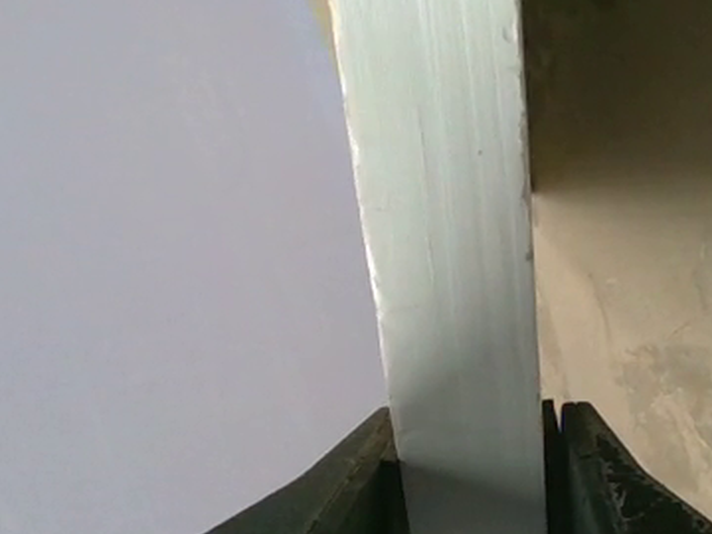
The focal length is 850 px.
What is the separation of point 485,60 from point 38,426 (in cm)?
55.8

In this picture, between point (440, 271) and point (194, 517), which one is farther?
point (194, 517)

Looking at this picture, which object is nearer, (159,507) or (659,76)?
(659,76)

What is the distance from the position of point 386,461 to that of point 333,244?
0.55 metres

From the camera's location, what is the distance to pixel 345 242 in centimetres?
66.9

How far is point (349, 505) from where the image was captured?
3.96 inches

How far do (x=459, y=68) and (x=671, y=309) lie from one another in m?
0.29

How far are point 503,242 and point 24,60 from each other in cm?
62.9

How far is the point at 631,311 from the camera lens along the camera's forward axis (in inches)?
15.16

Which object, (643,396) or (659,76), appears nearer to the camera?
(659,76)

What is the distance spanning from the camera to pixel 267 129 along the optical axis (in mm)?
685

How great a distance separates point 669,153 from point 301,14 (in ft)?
1.49

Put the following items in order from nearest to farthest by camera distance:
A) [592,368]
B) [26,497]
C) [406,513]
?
[406,513] < [592,368] < [26,497]

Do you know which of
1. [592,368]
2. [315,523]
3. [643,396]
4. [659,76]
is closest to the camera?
[315,523]

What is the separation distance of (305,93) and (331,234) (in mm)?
118

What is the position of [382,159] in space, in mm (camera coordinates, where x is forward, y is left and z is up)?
(102, -4, 13)

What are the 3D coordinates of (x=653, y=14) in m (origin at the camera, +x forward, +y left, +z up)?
(0.312, -0.114, 0.097)

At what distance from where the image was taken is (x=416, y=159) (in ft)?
0.33

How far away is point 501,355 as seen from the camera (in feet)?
0.35

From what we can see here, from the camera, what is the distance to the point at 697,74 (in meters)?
0.30

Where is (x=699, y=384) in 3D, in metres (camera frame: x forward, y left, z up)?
(0.351, -0.150, -0.052)

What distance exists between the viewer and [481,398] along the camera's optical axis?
0.362 ft

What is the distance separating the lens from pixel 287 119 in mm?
690
